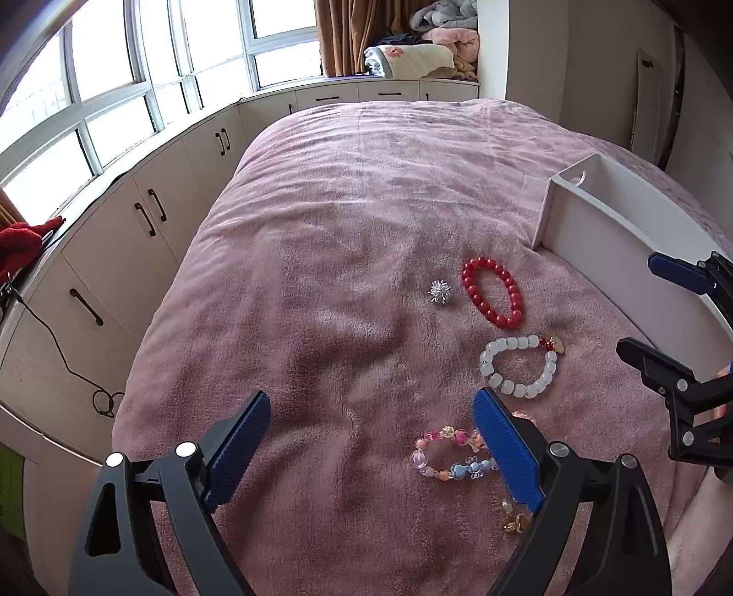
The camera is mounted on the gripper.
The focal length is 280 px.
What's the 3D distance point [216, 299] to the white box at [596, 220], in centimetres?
approximately 37.4cm
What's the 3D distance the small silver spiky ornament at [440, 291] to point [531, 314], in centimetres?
approximately 8.8cm
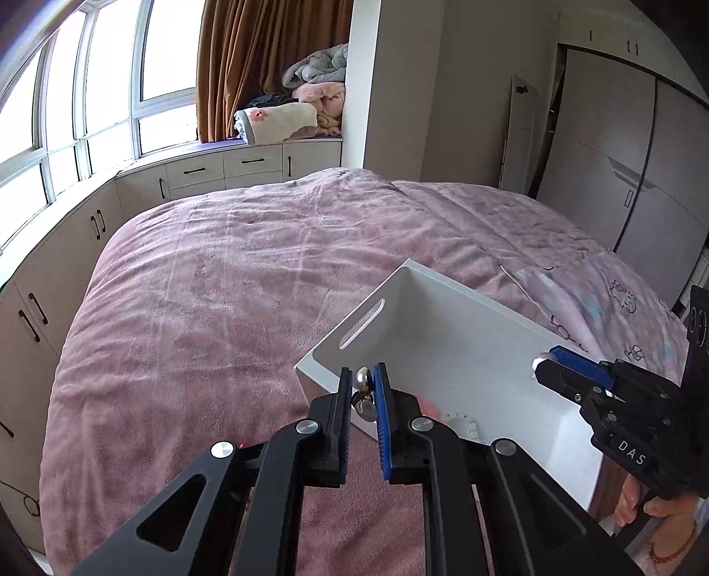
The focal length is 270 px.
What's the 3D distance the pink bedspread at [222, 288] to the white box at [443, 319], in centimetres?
approximately 32.7cm
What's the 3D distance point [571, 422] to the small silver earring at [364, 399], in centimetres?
approximately 31.2cm
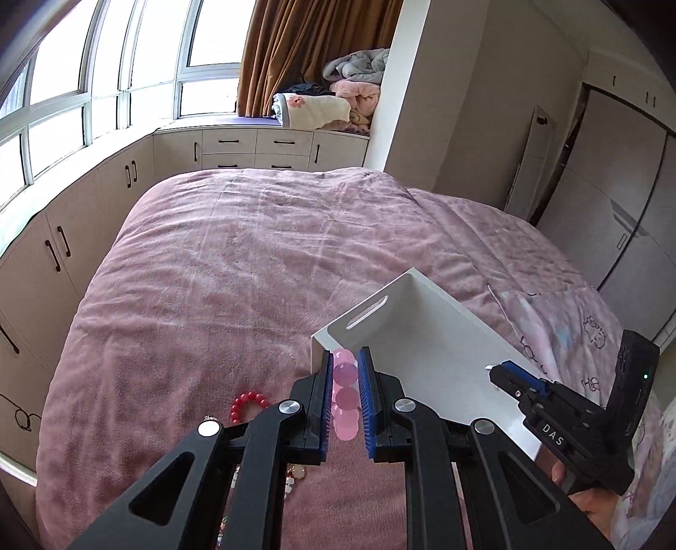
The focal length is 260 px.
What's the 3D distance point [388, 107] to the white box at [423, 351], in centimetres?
approximately 144.8cm
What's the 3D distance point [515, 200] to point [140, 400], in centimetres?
approximately 251.2cm
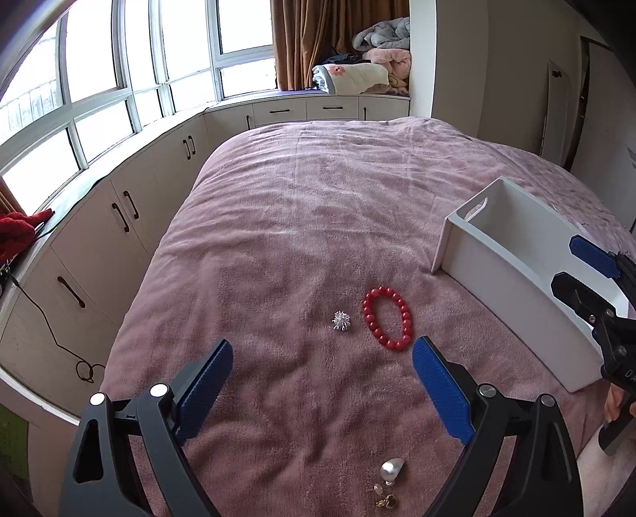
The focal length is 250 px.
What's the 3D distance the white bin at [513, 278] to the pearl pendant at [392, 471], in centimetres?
approximately 22.5cm
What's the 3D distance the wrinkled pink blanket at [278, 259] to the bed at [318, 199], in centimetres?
approximately 15.1cm
